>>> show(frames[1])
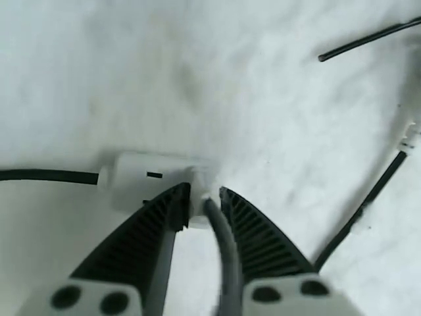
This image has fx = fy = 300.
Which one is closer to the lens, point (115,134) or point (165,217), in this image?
point (165,217)
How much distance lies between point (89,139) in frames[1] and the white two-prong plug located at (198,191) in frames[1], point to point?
roughly 5.9 cm
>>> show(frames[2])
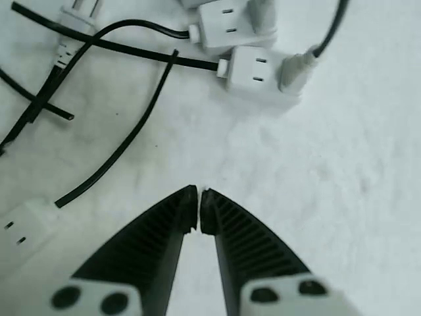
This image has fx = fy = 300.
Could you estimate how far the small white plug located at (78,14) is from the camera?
roughly 20.4 cm
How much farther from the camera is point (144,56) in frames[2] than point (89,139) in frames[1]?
5.9 cm
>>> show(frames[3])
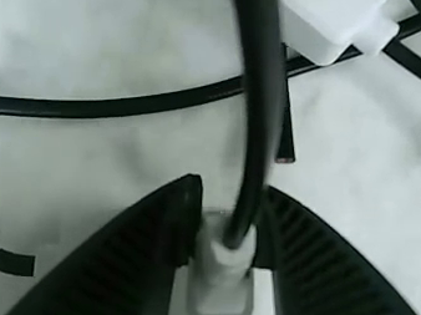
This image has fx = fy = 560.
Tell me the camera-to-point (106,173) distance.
roughly 16.2 cm
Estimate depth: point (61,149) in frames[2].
roughly 20.3 cm
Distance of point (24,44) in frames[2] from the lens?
roughly 20.6 cm
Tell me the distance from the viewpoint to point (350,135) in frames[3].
roughly 15.9 cm
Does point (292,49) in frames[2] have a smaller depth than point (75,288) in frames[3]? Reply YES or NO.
NO
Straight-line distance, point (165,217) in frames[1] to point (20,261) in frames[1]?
roughly 9.3 cm
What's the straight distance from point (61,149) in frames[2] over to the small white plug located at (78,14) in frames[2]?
roughly 9.3 cm
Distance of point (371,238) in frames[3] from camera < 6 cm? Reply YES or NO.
NO
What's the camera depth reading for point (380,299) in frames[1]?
roughly 15.1 cm
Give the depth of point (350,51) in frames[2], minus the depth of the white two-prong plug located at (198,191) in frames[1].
7.2 cm
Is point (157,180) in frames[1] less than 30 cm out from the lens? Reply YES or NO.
YES
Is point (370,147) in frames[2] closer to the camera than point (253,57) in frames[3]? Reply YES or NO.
NO
